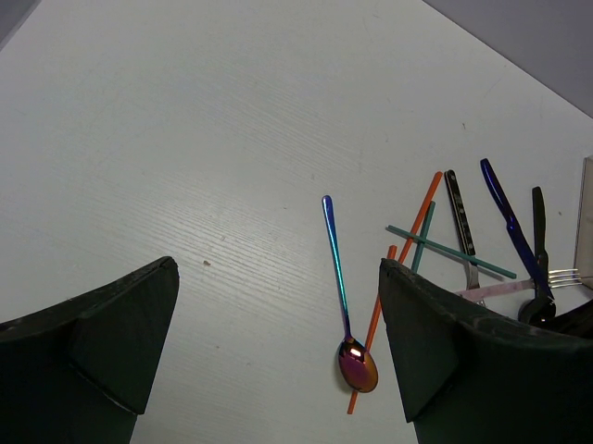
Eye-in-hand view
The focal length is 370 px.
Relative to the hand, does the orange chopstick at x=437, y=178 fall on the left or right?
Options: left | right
right
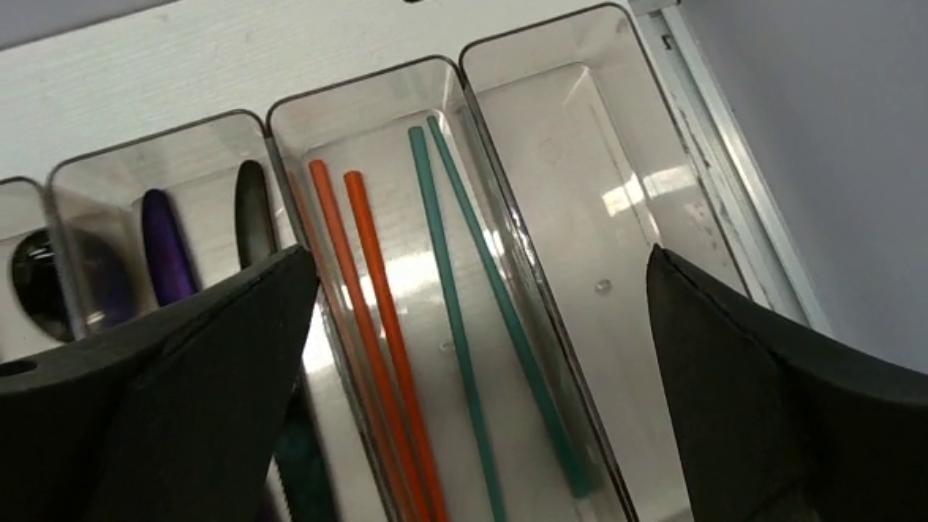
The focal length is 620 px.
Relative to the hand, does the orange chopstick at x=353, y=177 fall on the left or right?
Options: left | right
left
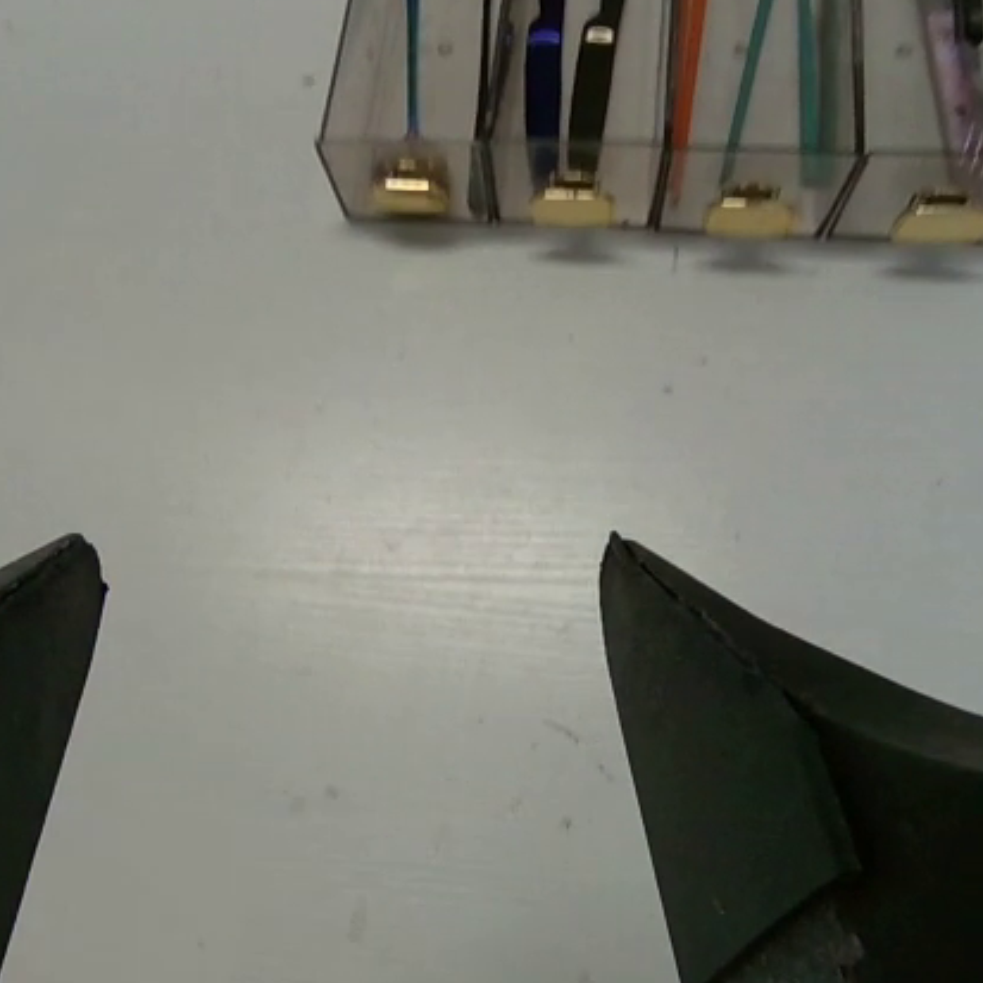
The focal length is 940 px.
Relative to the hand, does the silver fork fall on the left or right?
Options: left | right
right
